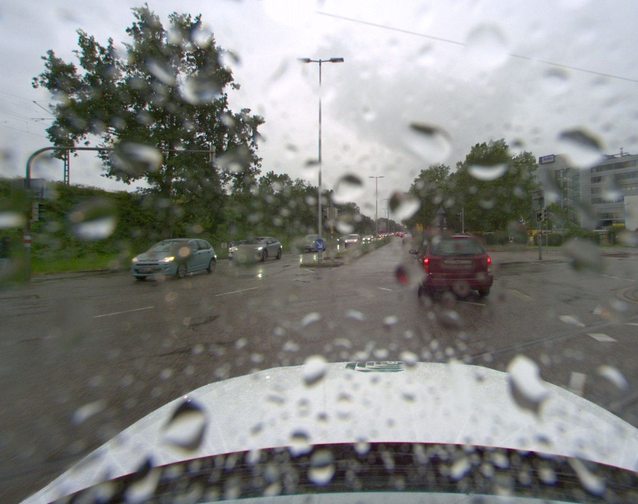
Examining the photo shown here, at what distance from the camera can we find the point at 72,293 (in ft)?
37.1

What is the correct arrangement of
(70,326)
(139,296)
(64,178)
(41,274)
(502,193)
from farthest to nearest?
1. (502,193)
2. (64,178)
3. (41,274)
4. (139,296)
5. (70,326)

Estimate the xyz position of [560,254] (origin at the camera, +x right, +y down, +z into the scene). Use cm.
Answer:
(1695, 22, 2258)

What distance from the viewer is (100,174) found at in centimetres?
3640

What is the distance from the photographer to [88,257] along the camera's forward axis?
2420 cm

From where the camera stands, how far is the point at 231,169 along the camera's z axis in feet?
134

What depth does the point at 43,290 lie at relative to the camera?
1211 centimetres

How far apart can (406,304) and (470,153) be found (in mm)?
55963

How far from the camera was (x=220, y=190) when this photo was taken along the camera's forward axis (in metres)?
30.6

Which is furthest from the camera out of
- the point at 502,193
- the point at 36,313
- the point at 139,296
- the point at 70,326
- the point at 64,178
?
the point at 502,193

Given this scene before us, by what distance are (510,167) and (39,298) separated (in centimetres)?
5259

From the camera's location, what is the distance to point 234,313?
7.09 metres

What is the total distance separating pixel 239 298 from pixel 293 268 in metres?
8.80

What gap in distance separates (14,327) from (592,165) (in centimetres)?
1540

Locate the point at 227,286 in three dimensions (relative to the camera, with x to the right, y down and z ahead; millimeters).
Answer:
(-2608, 987, 11140)

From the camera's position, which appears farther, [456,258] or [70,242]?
[70,242]

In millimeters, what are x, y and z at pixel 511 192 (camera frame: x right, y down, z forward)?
(28133, -8474, 47390)

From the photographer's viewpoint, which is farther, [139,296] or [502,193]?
[502,193]

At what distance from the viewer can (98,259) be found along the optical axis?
939 inches

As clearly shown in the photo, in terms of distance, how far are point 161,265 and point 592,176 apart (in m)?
15.4

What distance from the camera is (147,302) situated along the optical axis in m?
8.91

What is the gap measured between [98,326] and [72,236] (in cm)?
2380

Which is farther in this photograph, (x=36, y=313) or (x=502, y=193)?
(x=502, y=193)
